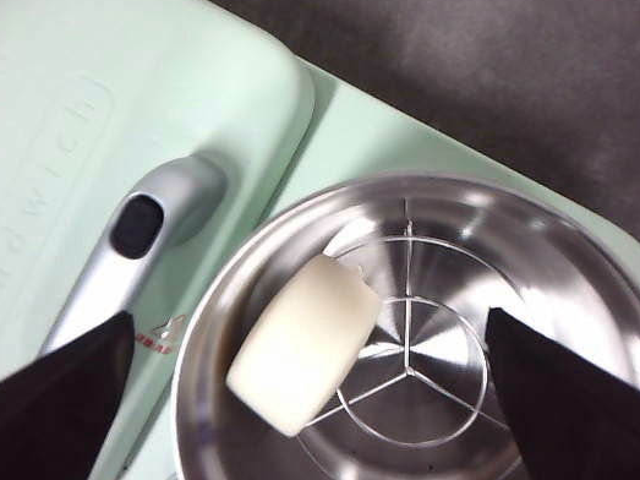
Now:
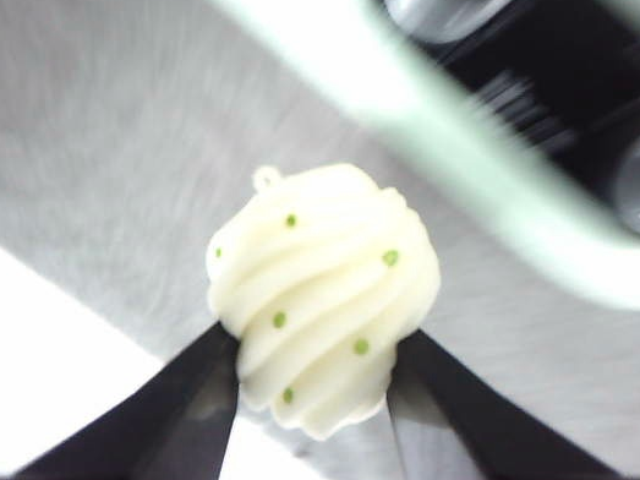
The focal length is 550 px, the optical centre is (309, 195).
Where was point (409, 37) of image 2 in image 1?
out of view
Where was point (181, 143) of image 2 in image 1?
out of view
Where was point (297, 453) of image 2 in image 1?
out of view
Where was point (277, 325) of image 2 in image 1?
out of view
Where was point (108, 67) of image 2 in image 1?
out of view
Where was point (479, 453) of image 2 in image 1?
on the gripper
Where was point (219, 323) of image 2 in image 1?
on the gripper
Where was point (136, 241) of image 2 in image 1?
out of view
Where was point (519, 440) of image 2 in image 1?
on the gripper
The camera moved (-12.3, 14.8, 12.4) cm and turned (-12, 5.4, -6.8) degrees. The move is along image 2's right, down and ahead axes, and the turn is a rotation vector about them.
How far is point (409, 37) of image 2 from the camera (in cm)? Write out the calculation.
In image 1: out of view, so can't triangulate
Depth ≈ 15.9 cm
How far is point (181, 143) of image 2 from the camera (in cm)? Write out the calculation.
In image 1: out of view, so can't triangulate
Depth ≈ 23.4 cm
